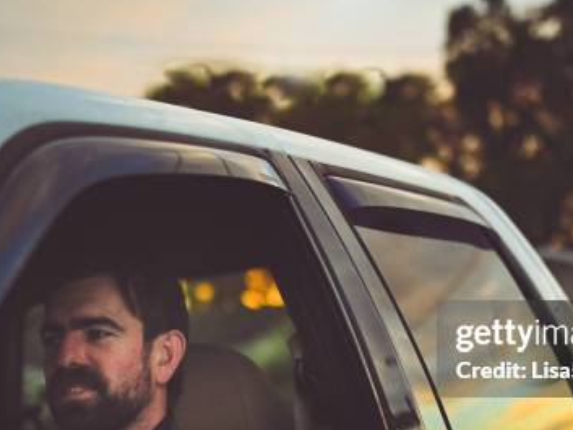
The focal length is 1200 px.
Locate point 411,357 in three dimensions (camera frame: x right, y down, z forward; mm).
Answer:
(210, 240, 2008)

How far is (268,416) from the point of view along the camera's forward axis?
235cm

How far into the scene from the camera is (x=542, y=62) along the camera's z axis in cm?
4614

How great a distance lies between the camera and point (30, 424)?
179 centimetres

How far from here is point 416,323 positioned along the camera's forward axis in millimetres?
2193

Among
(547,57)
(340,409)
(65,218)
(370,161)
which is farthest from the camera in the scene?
(547,57)

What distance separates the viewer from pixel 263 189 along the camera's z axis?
1.86 m

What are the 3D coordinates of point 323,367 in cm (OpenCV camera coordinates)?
(6, 25, 196)

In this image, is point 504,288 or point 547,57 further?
point 547,57

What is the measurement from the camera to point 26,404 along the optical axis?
84.1 inches

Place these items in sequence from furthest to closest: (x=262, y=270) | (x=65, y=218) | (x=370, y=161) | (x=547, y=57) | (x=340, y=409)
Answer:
(x=547, y=57)
(x=262, y=270)
(x=370, y=161)
(x=340, y=409)
(x=65, y=218)

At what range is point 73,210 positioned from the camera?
1.67m

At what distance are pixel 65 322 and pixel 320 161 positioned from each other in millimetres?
550

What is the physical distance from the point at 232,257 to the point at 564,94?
146 ft

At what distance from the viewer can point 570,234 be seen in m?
46.0

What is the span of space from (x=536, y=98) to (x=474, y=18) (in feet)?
13.2

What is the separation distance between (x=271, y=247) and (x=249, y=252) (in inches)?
26.6

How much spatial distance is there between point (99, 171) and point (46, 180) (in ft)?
0.34

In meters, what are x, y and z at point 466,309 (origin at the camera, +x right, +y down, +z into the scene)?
(0.35, 0.18, 2.31)

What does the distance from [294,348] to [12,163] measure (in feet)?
3.61

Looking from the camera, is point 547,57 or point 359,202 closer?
point 359,202

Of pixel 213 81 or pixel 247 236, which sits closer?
pixel 247 236

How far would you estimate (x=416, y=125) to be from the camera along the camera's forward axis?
4102 centimetres
